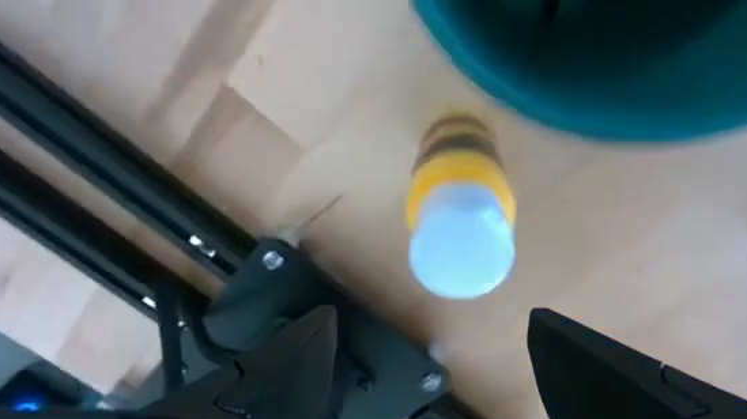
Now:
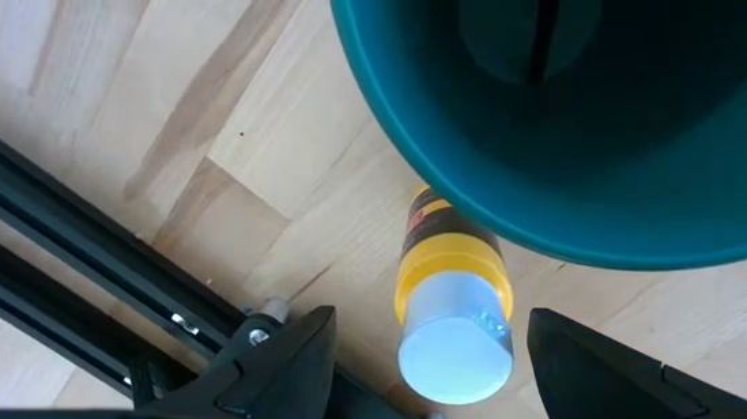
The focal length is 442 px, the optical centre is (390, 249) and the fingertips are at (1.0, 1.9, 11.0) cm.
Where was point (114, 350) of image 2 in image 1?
[135, 271]
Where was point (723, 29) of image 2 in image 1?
out of view
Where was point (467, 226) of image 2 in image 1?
[476, 144]
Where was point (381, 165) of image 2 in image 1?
[399, 93]
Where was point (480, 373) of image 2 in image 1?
[485, 264]
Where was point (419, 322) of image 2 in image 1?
[427, 221]
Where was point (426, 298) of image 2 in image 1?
[434, 204]
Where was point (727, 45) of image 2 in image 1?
out of view
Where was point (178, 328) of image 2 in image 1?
[196, 251]
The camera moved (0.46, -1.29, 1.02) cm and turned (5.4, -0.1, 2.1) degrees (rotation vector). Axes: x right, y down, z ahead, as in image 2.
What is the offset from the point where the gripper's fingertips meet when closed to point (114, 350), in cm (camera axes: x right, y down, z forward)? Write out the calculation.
Same point in image 1: (135, 271)
Lens distortion: small
Without the rotation = (135, 271) rotated by (-5.4, 0.1, -2.1) degrees = (135, 322)
Disparity in y = 322 - 350 = -28 px
Pixels from centre = 322 - 249 = 73 px
Depth = (focal length * move down - pixels from centre * move ahead) / disparity = (442 * (-1.29) - 73 * 1.02) / (-28) = (-570.18 - 74.46) / (-28) = -644.64 / (-28) = 23.0 cm
Right of the camera = (x - centre x) * depth / focal length = (114 - 390) * 23.0 / 442 = -14.4 cm
Down from the camera = (y - centre y) * depth / focal length = (350 - 249) * 23.0 / 442 = 5.3 cm
From the fingertips = (right, down, depth) - fingertips = (-14.4, 5.3, 23.0) - (1.0, 1.9, 11.0) = (-15.4, 3.4, 12.0) cm
Between the fingers? no
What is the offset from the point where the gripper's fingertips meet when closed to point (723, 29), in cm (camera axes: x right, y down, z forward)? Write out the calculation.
Same point in image 1: out of view, so can't triangulate
Depth by eye ~ 9.5 cm
Right of the camera = (x - centre x) * depth / focal length = (723 - 390) * 9.5 / 442 = 7.2 cm
Down from the camera = (y - centre y) * depth / focal length = (29 - 249) * 9.5 / 442 = -4.7 cm
From the fingertips = (right, down, depth) - fingertips = (7.2, -4.7, 9.5) - (1.0, 1.9, 11.0) = (6.2, -6.6, -1.5) cm
Between the fingers? no
